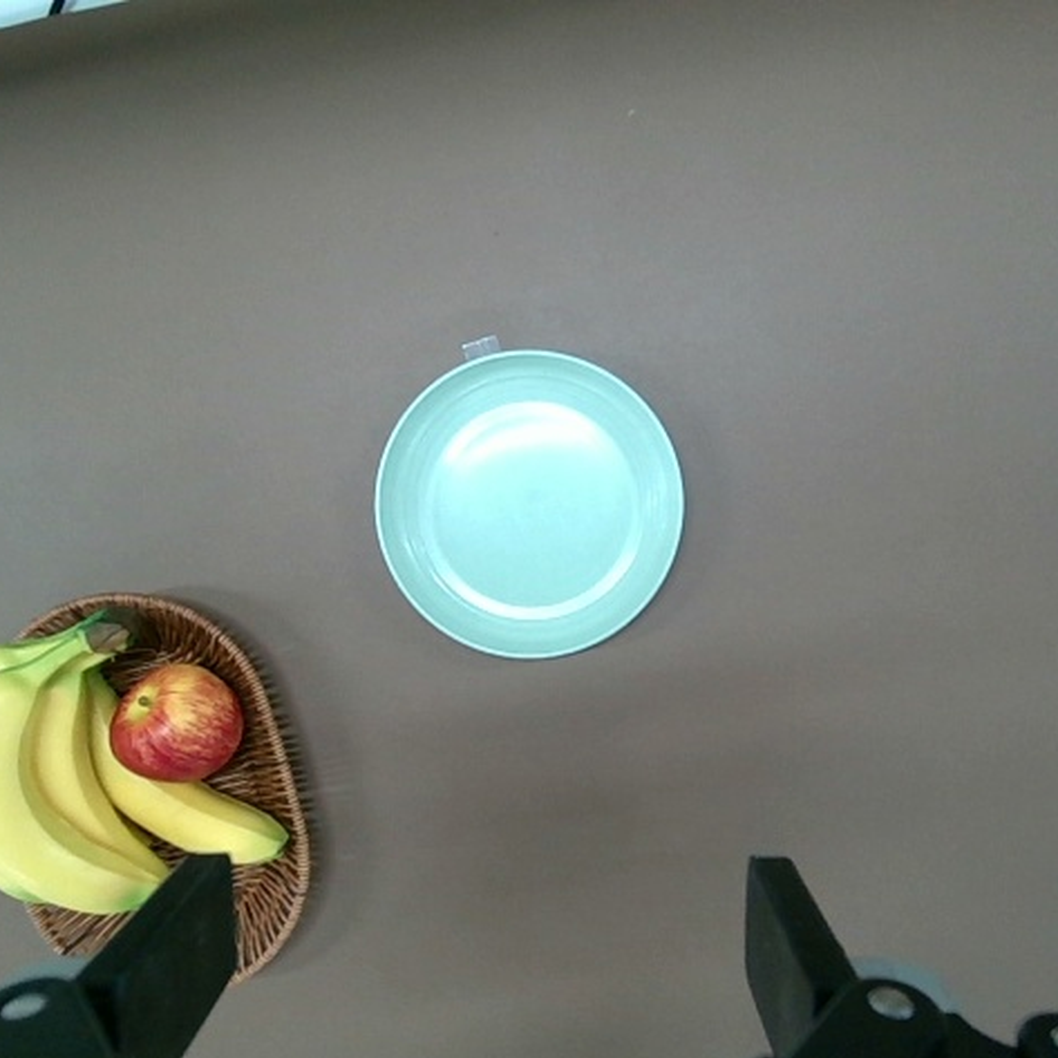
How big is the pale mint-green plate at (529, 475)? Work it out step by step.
Actual size ≈ 19.8 cm
Edge pixels: (376, 504), (683, 504)
Apparent size = 683 - 376 = 307 px
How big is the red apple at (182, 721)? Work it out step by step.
Actual size ≈ 7.4 cm
Edge pixels: (134, 770), (222, 682)
Apparent size = √((222 - 134)² + (770 - 682)²) = 124 px
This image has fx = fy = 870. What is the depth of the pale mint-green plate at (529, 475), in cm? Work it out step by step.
Distance = focal length × actual size / apparent size = 870 × 19.8 / 307 = 56.1 cm
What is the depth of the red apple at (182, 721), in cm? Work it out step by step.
Distance = focal length × actual size / apparent size = 870 × 7.4 / 124 = 51.9 cm
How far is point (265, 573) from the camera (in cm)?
59.4
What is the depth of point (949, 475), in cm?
56.3
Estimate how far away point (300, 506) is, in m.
0.589
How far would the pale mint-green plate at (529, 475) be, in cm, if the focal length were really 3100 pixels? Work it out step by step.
Distance = focal length × actual size / apparent size = 3100 × 19.8 / 307 = 199.9 cm
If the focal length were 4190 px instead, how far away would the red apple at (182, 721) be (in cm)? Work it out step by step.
Distance = focal length × actual size / apparent size = 4190 × 7.4 / 124 = 250.0 cm
